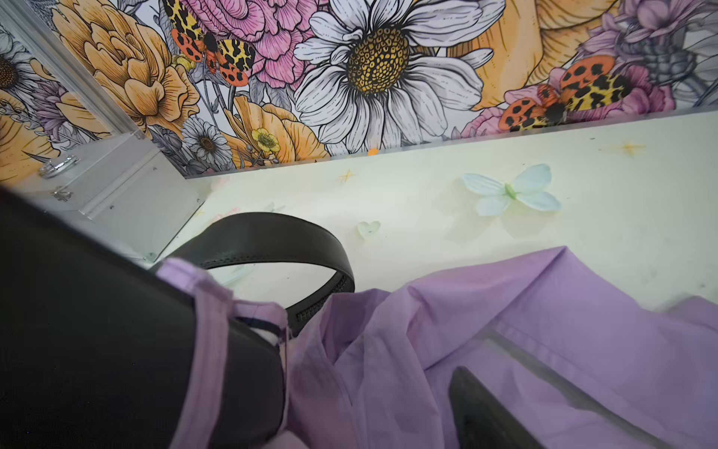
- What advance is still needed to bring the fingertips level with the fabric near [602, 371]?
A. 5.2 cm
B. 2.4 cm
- A.
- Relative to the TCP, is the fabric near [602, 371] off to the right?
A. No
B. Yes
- B.
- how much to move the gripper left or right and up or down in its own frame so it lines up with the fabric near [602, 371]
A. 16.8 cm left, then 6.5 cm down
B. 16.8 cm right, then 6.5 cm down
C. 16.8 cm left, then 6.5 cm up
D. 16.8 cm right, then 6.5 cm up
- B.
